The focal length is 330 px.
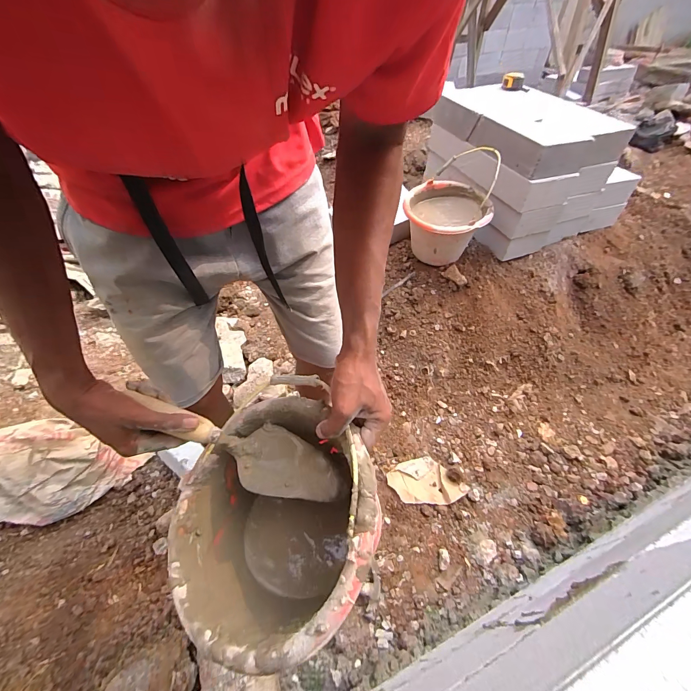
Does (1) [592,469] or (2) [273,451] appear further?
(1) [592,469]

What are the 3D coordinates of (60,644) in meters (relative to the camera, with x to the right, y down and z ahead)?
(-0.584, 0.613, 0.679)

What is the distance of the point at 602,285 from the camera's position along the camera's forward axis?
1.271 metres

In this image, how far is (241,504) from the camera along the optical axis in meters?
0.532

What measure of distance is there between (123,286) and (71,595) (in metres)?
0.754

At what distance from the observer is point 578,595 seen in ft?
1.407

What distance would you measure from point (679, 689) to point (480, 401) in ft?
3.065

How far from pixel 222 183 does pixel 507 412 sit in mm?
1079

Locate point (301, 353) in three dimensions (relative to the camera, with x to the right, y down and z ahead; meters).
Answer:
(-0.085, 0.015, 0.644)

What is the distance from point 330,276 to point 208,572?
472 millimetres

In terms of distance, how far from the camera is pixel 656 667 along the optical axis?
241mm

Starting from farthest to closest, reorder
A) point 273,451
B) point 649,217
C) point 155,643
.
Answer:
point 649,217
point 155,643
point 273,451

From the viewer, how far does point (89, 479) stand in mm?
888

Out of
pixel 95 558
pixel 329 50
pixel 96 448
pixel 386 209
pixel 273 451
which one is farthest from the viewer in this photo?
pixel 96 448

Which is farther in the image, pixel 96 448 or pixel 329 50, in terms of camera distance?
pixel 96 448

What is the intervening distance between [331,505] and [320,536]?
0.047 meters

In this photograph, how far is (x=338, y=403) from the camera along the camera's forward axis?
37.7cm

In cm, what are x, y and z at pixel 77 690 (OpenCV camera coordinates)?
(-52.8, 68.1, 65.4)

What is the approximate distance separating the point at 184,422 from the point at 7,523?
31.47 inches

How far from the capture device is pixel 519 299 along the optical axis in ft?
4.057

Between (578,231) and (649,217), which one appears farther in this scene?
(649,217)

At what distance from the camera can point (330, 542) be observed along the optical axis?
19.94 inches

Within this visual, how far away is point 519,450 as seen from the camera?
1046 mm
